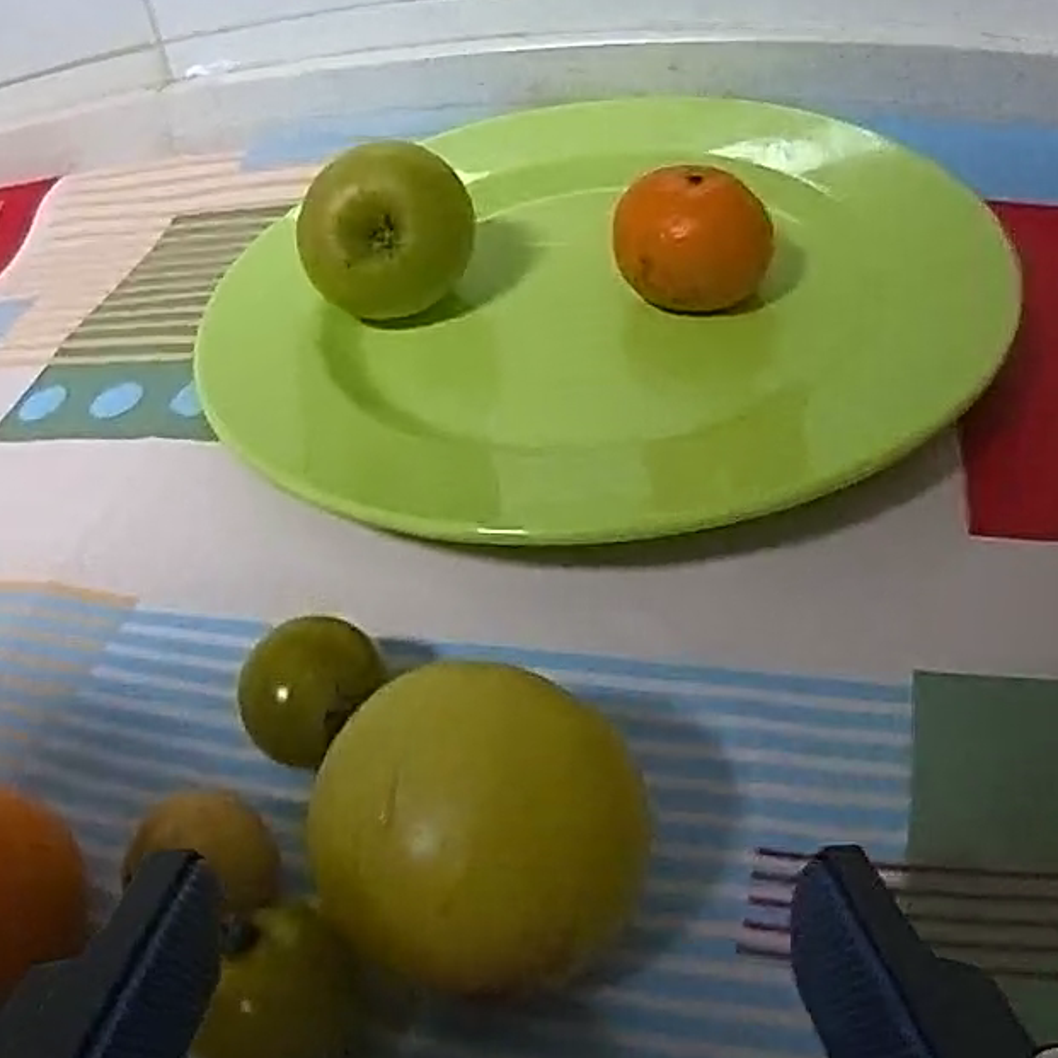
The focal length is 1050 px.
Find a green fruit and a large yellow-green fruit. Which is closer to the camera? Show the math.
Green fruit: at (305, 677), depth ~ 17.8 cm
Large yellow-green fruit: at (476, 837), depth ~ 12.9 cm
Comparison: 12.9 < 17.8
Answer: large yellow-green fruit
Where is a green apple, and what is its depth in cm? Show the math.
Location: (382, 230)
Endpoints: (297, 231), (474, 231)
Apparent size = 474 - 297 = 177 px
Real size ~ 4.7 cm
Depth = focal length * real size / apparent size = 1050 * 4.7 / 177 = 27.9 cm
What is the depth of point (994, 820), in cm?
16.0
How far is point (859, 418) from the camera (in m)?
0.210
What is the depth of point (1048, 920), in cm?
14.5
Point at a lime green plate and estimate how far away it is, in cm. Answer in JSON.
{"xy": [542, 408], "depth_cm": 24.8}
